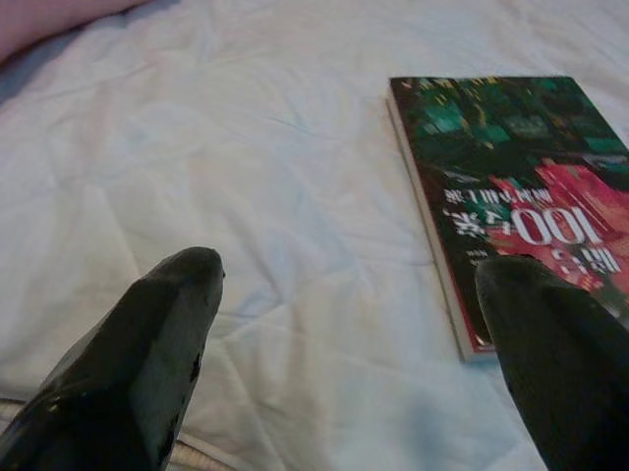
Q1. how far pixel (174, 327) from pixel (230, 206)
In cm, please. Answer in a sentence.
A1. A straight line from pixel (174, 327) to pixel (230, 206) would be 16 cm long.

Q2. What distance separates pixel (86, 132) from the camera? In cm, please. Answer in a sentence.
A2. The camera is separated from pixel (86, 132) by 26 cm.

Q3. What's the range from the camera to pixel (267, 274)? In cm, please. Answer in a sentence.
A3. The range from the camera to pixel (267, 274) is 21 cm.

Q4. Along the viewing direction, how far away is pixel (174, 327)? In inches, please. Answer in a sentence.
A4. Pixel (174, 327) sits 3 in from the camera.

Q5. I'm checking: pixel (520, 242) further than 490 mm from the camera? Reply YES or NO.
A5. NO

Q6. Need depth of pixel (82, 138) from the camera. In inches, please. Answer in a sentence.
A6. The z-distance from the camera to pixel (82, 138) is 10 in.

